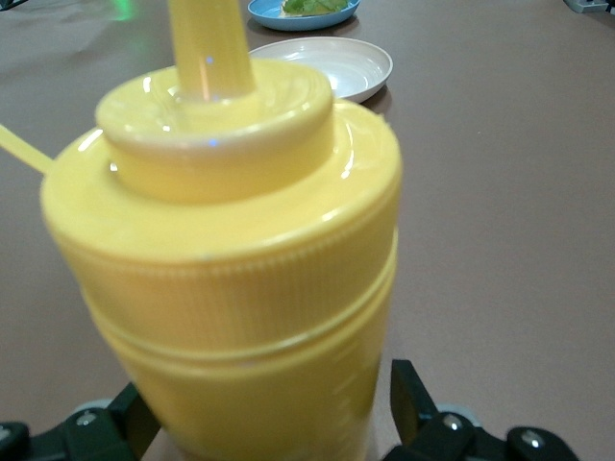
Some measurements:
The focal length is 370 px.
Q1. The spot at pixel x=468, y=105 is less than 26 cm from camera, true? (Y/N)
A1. N

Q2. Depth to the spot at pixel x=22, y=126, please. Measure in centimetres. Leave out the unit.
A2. 43.7

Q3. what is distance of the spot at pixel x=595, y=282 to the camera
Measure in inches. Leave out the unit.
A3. 9.1

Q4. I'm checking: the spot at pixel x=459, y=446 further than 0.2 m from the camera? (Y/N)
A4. N

